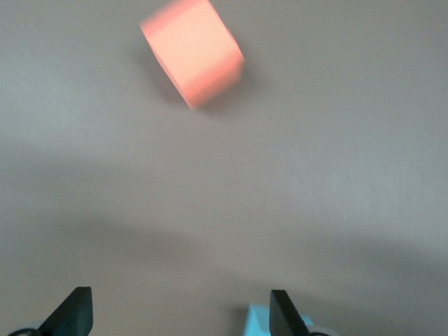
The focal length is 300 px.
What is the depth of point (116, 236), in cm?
32.1
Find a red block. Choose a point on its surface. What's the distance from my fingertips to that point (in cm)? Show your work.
Where the fingertips would meet: at (181, 304), depth ~ 16.4 cm
Red block: at (192, 43), depth ~ 24.5 cm
Forward = object depth - fingertip depth = 24.5 - 16.4 = 8.1 cm
Right of the fingertips ~ 0.4 cm
Down from the fingertips ~ -18.2 cm
Straight-line distance = sqrt(forward**2 + right**2 + down**2) = sqrt(8.1**2 + 0.4**2 + (-18.2)**2) = 19.9 cm
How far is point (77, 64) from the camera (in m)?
0.315
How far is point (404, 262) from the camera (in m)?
0.311
